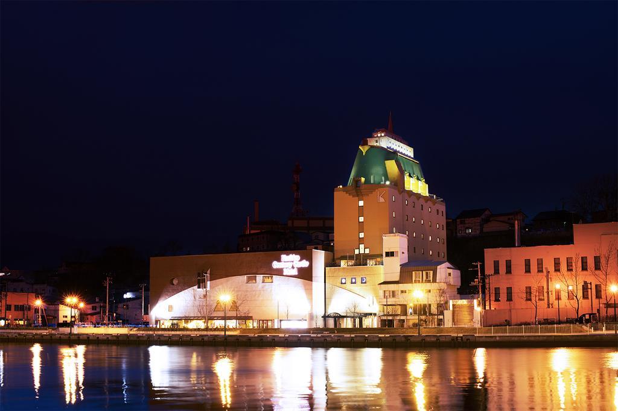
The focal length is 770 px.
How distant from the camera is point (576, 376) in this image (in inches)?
1646

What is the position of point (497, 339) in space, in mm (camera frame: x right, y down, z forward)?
(17998, 12815, 73875)

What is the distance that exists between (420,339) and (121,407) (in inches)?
1868

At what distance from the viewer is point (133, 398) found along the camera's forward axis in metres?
36.2

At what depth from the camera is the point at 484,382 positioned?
39.7 meters

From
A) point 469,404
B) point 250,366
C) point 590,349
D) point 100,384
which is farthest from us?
point 590,349

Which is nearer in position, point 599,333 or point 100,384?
point 100,384

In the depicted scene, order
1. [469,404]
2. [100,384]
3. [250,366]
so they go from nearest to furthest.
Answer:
[469,404] → [100,384] → [250,366]

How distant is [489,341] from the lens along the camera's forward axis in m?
73.9

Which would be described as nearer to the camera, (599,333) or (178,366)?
(178,366)

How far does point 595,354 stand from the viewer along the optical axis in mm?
57406

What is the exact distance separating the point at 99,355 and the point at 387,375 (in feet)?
109

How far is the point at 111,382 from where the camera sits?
4306 centimetres

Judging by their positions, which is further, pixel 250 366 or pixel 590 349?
pixel 590 349

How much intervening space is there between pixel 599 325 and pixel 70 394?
53410mm

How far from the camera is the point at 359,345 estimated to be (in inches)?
3046

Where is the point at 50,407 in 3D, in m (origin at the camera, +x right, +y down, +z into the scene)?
(-11.12, 8.71, 33.28)

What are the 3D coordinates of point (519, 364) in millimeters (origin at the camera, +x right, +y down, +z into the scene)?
(13653, 10323, 50250)

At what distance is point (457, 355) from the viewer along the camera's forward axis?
60875 millimetres

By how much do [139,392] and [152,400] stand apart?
11.3 feet

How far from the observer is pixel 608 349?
64312 millimetres

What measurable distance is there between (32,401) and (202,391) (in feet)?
25.8

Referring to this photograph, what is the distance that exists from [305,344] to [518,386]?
43.6 meters
